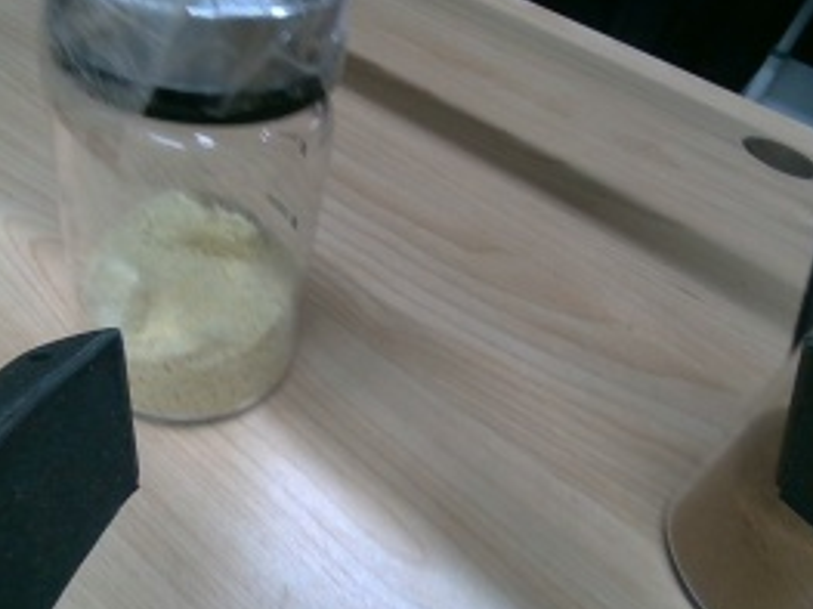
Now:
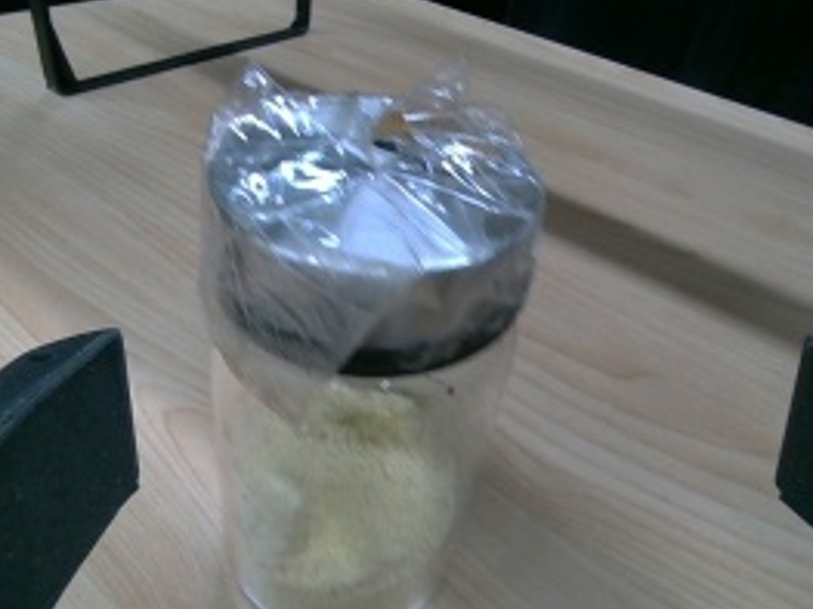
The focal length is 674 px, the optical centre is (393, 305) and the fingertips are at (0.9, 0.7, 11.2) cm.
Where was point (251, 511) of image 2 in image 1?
[90, 283]
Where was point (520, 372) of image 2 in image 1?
[378, 236]
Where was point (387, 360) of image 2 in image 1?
[192, 104]
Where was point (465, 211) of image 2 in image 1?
out of view
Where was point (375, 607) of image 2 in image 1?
[207, 387]
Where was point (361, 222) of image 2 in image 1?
out of view
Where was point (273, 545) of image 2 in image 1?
[111, 320]
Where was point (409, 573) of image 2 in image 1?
[236, 354]
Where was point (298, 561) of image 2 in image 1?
[136, 337]
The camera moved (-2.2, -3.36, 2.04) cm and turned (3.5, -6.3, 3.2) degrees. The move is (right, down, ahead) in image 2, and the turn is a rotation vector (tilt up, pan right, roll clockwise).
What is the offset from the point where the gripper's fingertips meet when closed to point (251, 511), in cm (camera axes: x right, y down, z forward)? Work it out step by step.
Same point in image 1: (90, 283)
Lens distortion: small
Without the rotation = (90, 283) rotated by (-3.5, 6.3, -3.2) degrees = (175, 339)
Shift in y = 339 − 511 = -172 px
Pixels from centre = 339 − 305 = 34 px
Depth = (focal length × move down − pixels from centre × move ahead) ÷ shift = (674 × (-3.36) − 34 × 2.04) ÷ (-172) = (-2264.64 − 69.36) ÷ (-172) = -2334 ÷ (-172) = 13.6 cm
Right of the camera = (x − centre x) × depth ÷ focal length = (251 − 393) × 13.6 ÷ 674 = -2.9 cm
Down from the camera = (y − centre y) × depth ÷ focal length = (511 − 305) × 13.6 ÷ 674 = 4.2 cm
From the fingertips = (right, down, depth) − fingertips = (-2.9, 4.2, 13.6) − (0.9, 0.7, 11.2) = (-3.8, 3.5, 2.4) cm
Between the fingers? no
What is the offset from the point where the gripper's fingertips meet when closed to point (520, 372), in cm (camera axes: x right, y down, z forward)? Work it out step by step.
Same point in image 1: (378, 236)
Lens distortion: small
Without the rotation = (378, 236) rotated by (-3.5, 6.3, -3.2) degrees = (449, 276)
Shift in y = 276 − 372 = -96 px
Pixels from centre = 276 − 305 = -29 px
Depth = (focal length × move down − pixels from centre × move ahead) ÷ shift = (674 × (-3.36) − (-29) × 2.04) ÷ (-96) = (-2264.64 − (-59.16)) ÷ (-96) = -2205.48 ÷ (-96) = 23.0 cm
Right of the camera = (x − centre x) × depth ÷ focal length = (520 − 393) × 23.0 ÷ 674 = 4.3 cm
Down from the camera = (y − centre y) × depth ÷ focal length = (372 − 305) × 23.0 ÷ 674 = 2.3 cm
From the fingertips = (right, down, depth) − fingertips = (4.3, 2.3, 23.0) − (0.9, 0.7, 11.2) = (3.4, 1.6, 11.8) cm
Between the fingers? no
